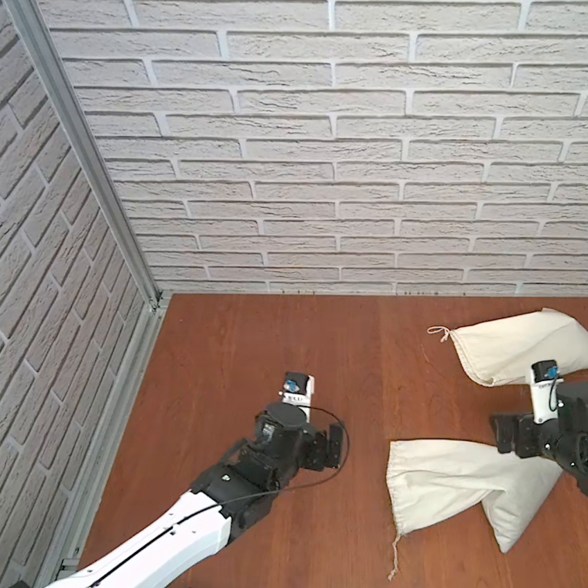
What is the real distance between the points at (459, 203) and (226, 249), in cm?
53.5
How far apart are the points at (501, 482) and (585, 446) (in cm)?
23.7
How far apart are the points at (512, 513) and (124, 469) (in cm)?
70.7
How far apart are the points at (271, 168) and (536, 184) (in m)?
0.542
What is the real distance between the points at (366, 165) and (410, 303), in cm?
36.1
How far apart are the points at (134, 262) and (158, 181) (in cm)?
22.2
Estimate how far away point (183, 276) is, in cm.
122.9
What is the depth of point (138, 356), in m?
1.164
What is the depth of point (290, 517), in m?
0.889
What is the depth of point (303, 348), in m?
1.129
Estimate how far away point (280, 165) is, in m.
0.997
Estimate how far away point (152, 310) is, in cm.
125.1
